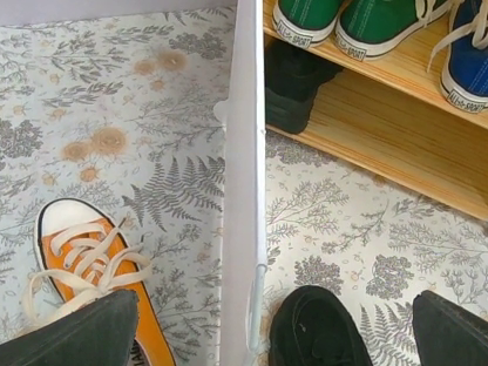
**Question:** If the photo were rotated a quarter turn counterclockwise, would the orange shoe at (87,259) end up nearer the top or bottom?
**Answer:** Bottom

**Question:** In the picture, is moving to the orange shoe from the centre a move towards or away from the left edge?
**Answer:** Towards

